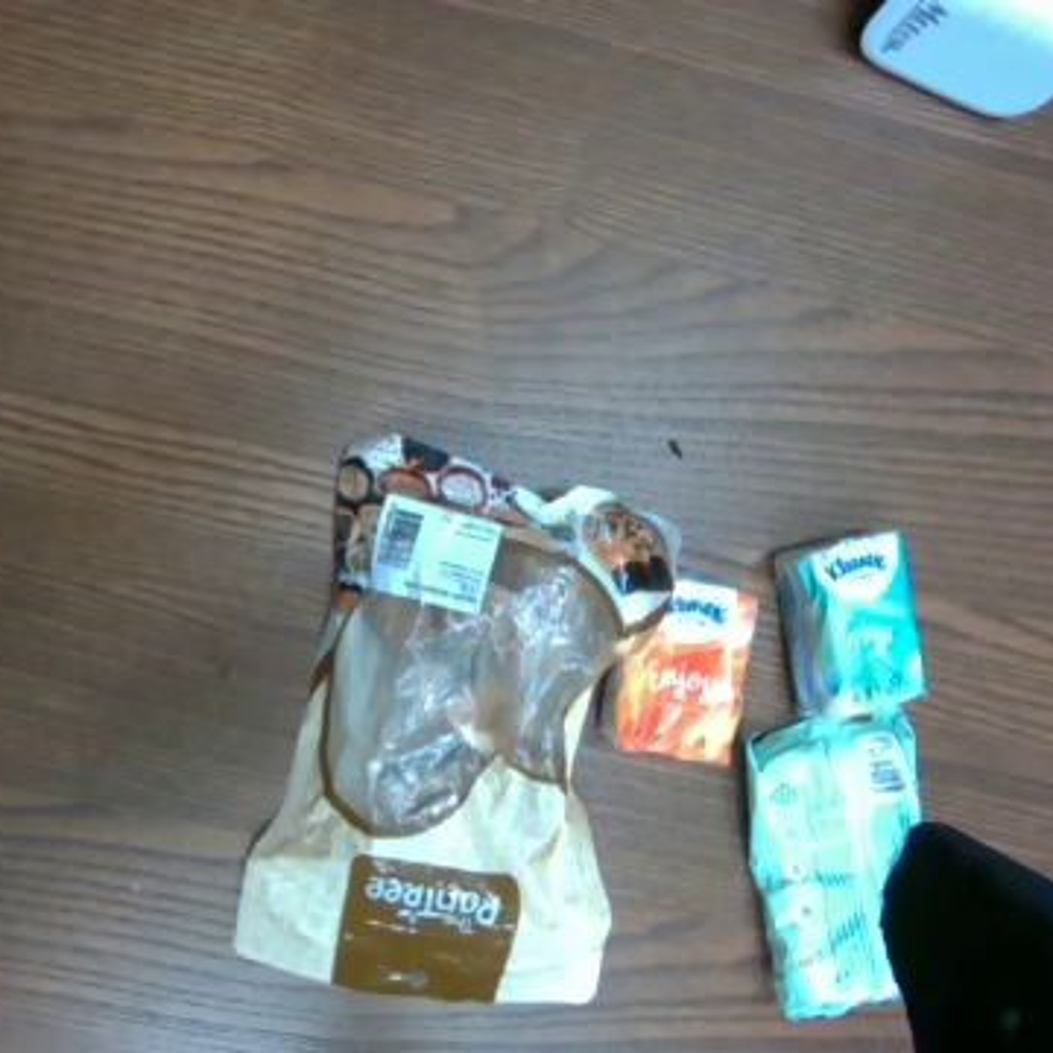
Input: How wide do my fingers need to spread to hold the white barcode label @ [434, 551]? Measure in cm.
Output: 5 cm
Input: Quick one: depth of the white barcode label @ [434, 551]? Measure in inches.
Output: 15 in
